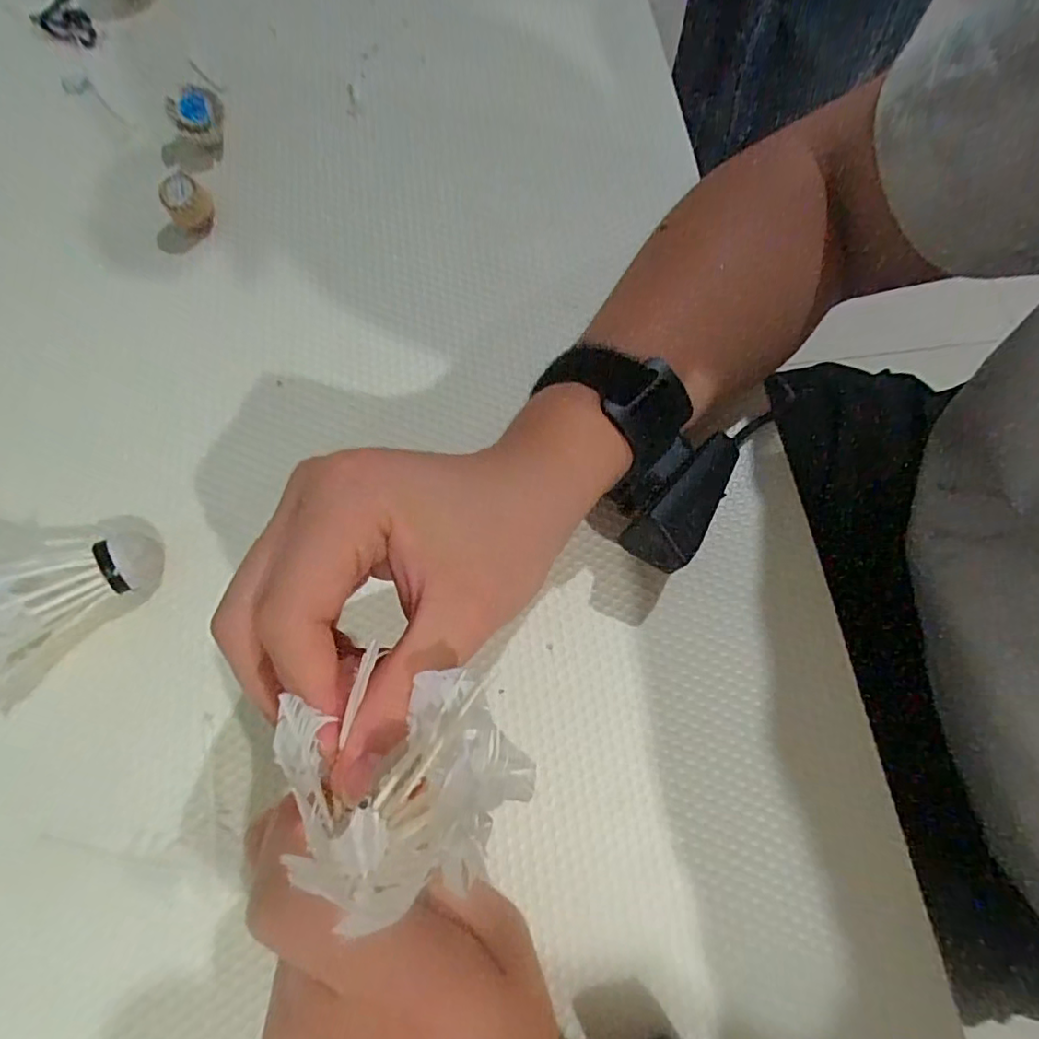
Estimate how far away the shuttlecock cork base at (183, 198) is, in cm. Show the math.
Opposite edges: (184, 172), (184, 231)
Physical size ≈ 3.4 cm
Apparent size = 231 - 172 = 59 px
Focal length ≈ 580 px
Depth = focal length × physical size / apparent size = 580 × 3.4 / 59 = 33.4 cm
